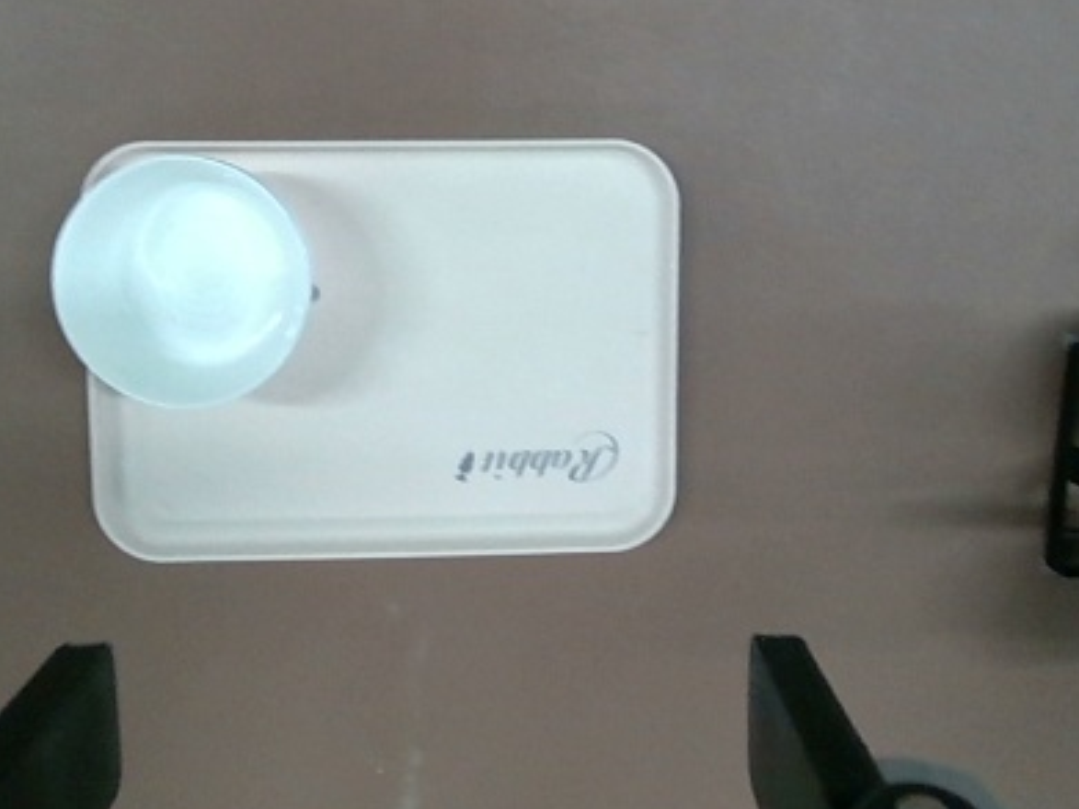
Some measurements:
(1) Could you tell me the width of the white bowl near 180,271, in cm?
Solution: 11.9cm
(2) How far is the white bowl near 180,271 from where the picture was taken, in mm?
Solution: 541mm
